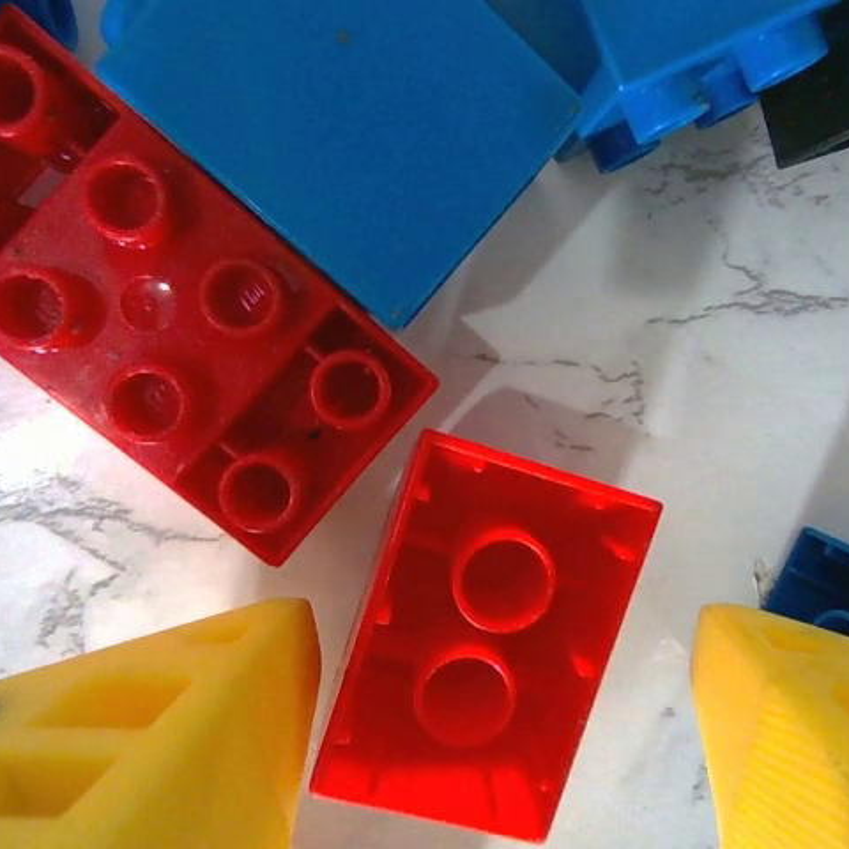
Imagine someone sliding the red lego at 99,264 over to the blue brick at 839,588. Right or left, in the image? right
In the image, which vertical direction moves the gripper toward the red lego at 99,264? up
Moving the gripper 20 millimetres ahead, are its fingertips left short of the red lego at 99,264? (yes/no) no
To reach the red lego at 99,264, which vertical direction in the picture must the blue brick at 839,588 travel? up
